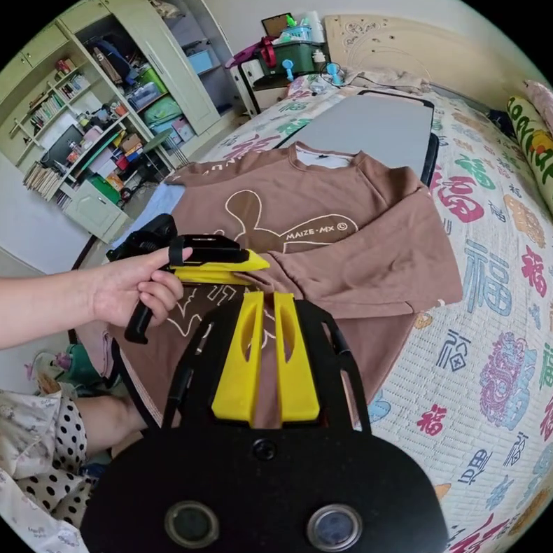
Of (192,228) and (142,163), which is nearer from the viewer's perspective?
(192,228)

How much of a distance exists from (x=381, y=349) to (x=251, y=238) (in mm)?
433

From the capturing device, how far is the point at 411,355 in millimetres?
332

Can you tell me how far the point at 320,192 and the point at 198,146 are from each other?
3.29 metres

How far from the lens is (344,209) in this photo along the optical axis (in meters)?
0.52

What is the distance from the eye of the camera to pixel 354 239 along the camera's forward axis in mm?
448

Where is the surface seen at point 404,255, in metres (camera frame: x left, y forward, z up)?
(-0.296, 0.405, 0.054)

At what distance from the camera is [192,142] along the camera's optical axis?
2699mm

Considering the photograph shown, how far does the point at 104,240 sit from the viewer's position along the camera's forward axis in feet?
7.76

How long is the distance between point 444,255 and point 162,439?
0.54m

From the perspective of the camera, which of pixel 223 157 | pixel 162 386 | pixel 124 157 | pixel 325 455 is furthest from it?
pixel 124 157

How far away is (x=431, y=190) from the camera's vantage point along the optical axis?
0.49 m

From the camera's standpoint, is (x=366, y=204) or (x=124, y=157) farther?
(x=124, y=157)

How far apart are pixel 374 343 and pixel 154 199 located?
1.09 m

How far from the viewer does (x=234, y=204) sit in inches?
25.90

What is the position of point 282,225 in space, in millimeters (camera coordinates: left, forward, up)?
(-17, 552, 143)

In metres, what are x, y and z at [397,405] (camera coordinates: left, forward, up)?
(-0.249, 0.298, -0.249)

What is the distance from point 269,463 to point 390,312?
15.93 inches

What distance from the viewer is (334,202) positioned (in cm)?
54.6

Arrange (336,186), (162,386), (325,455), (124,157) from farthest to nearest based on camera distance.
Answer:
(124,157) → (336,186) → (162,386) → (325,455)

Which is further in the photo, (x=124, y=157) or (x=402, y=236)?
(x=124, y=157)

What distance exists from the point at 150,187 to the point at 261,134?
2669 millimetres

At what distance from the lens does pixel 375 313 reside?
14.47 inches
